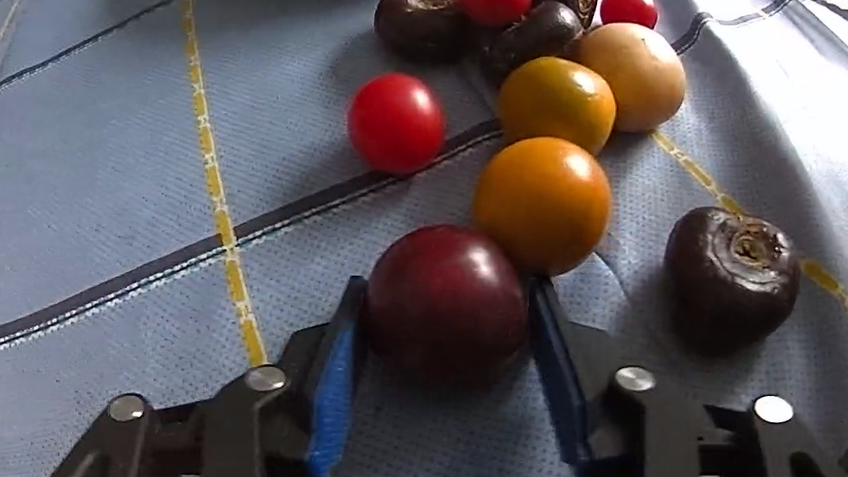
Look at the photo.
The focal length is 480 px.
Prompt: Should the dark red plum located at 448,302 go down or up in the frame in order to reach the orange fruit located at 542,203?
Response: up

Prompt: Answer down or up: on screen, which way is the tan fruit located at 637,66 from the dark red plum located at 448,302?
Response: up

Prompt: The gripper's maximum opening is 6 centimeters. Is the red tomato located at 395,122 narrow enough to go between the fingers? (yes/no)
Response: Yes.

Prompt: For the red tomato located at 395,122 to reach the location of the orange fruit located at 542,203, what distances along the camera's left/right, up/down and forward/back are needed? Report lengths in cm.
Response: 3.7 right, 2.2 down, 3.1 back

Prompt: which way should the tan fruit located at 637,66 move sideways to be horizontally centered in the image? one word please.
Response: left

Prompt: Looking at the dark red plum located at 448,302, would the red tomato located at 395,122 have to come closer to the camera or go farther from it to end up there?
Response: closer

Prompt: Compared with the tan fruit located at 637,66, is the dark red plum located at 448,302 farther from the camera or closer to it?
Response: closer

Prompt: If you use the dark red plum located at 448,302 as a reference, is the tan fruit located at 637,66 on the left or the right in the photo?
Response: right

